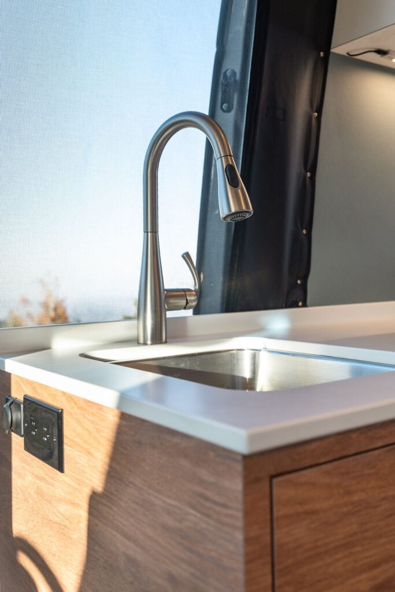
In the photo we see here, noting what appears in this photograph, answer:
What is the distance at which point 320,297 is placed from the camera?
178cm

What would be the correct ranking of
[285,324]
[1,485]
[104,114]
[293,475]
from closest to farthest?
[293,475] → [1,485] → [104,114] → [285,324]

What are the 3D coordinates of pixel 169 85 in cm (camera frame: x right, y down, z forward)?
(-7, -52, 146)

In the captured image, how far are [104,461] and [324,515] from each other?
319 mm

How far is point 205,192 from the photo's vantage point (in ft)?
5.05

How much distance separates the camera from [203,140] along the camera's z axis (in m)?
1.53

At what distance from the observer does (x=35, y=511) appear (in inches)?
40.6

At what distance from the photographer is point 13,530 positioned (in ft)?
3.67

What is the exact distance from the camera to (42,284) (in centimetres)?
128

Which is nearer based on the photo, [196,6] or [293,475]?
[293,475]

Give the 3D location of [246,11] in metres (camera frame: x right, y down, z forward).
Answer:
(0.13, -0.76, 1.58)

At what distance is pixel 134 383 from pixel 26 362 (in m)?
0.30

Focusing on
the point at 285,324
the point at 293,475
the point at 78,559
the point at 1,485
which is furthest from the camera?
the point at 285,324

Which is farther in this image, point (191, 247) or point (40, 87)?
point (191, 247)

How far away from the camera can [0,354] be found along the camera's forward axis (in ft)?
3.84

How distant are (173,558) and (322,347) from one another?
0.59 metres

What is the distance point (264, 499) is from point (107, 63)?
1.10 m

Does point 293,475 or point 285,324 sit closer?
point 293,475

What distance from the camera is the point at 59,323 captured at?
1.29 m

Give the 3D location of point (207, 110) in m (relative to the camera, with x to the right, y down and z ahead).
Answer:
(0.03, -0.48, 1.54)

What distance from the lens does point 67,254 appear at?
1.32 metres

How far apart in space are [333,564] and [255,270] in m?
1.03

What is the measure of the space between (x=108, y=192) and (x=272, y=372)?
1.82ft
